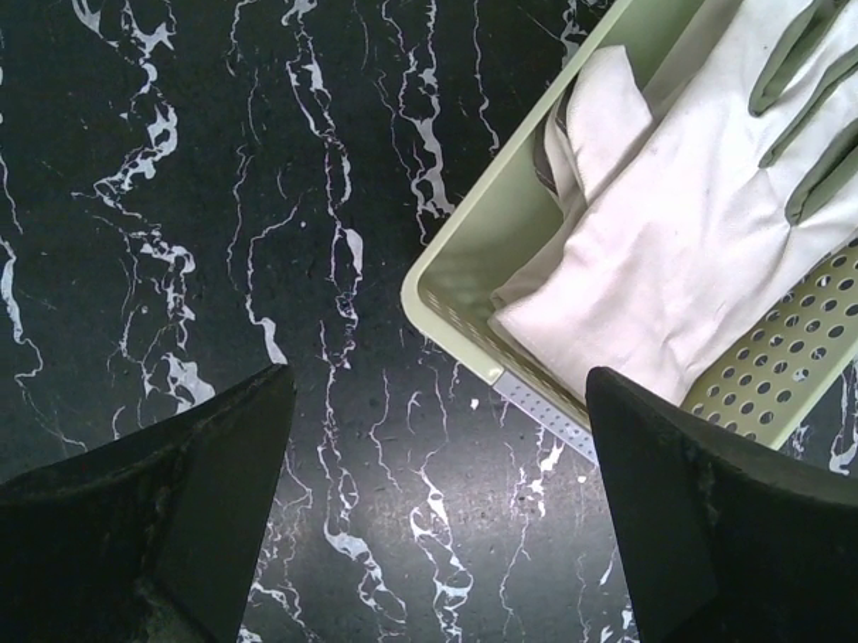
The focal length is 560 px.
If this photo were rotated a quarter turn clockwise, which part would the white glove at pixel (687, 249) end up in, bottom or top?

Bottom.

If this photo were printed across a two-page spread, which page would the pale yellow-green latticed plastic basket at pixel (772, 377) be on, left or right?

Right.

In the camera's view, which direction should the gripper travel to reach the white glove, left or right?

Right.

